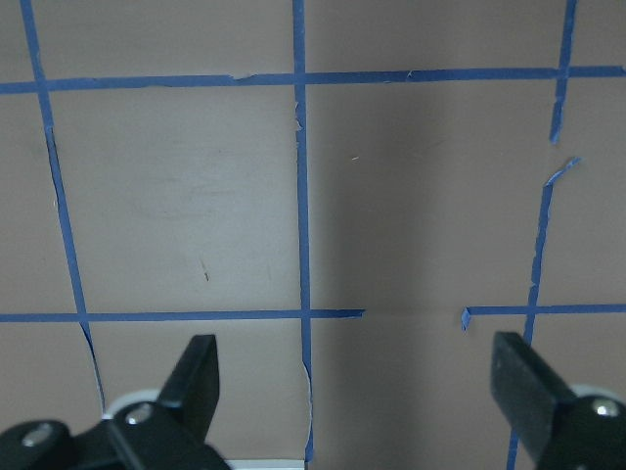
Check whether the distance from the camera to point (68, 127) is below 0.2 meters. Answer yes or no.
no
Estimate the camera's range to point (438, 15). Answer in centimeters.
39.8 centimeters
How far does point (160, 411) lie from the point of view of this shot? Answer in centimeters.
10.2 centimeters
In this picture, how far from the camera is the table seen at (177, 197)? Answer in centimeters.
44.7 centimeters
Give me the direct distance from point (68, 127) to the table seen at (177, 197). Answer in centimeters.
11.6 centimeters
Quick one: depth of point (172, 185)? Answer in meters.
0.443 meters
